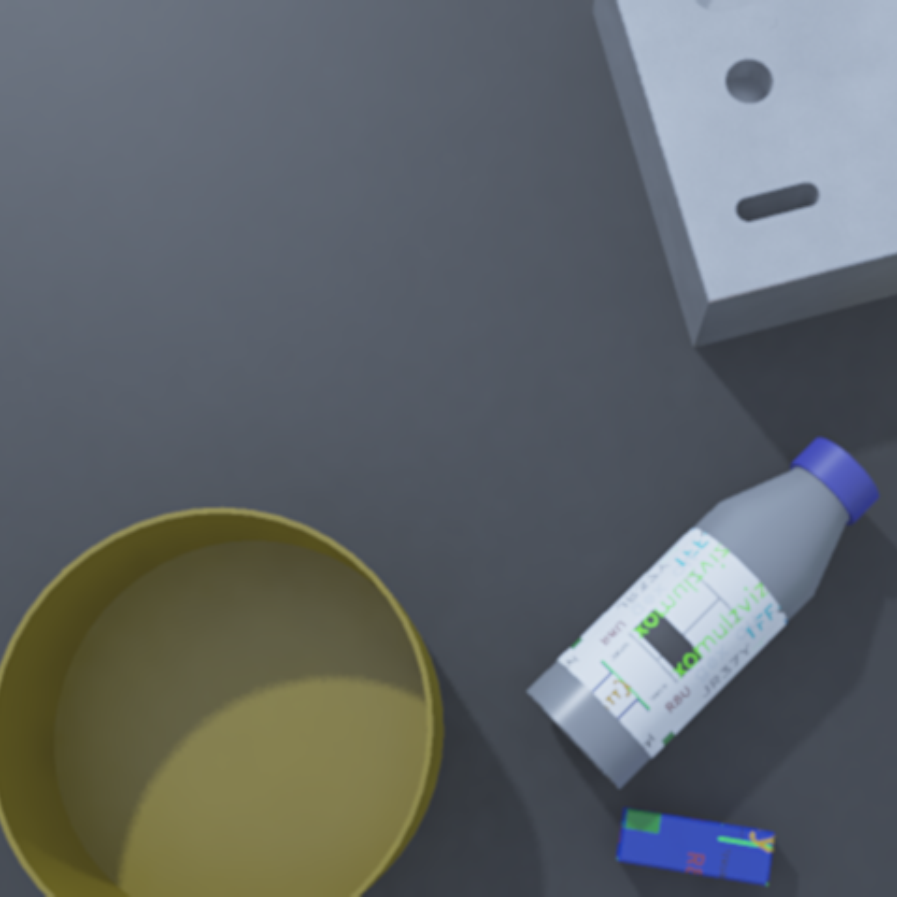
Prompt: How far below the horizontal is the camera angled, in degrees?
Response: 78 deg

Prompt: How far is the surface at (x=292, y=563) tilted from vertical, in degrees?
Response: 90 deg

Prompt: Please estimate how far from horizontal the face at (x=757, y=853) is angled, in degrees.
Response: 0 deg

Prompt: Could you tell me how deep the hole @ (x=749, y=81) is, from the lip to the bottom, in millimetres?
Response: 15 mm

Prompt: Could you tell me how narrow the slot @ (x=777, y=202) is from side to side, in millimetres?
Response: 9 mm

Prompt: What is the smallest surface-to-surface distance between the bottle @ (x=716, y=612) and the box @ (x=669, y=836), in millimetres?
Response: 8 mm

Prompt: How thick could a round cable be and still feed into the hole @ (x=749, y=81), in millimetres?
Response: 17 mm

